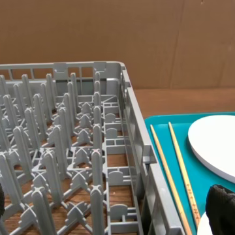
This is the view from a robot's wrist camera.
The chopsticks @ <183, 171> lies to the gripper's right.
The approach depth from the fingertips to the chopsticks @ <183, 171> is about 7.2 in.
